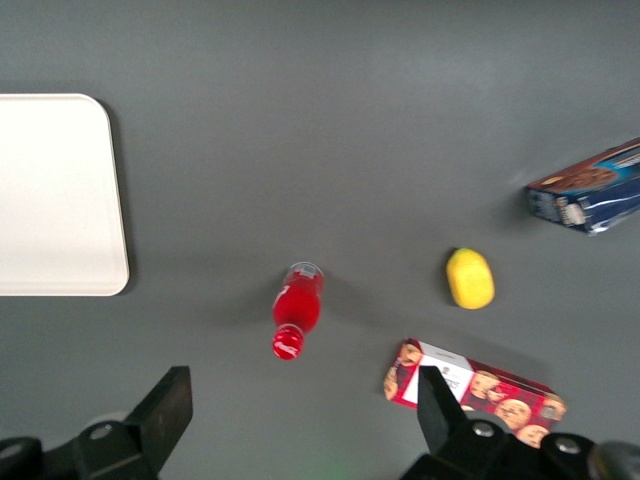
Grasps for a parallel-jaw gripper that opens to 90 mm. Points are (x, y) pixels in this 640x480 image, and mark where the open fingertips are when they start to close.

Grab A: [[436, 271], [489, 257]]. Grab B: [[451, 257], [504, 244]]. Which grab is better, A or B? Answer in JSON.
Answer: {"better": "A", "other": "finger_hits_object"}

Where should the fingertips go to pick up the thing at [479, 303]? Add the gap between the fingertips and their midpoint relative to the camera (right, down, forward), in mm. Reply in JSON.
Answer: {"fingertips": [[440, 281], [490, 268]], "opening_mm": 68, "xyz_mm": [188, 47, 514]}

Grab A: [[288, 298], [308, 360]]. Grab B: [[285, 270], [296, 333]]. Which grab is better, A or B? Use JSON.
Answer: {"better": "A", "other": "finger_hits_object"}

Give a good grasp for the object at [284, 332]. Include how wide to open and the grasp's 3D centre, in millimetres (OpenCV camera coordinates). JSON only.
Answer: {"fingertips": [[267, 320], [316, 329]], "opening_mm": 50, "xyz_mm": [-33, 84, 385]}

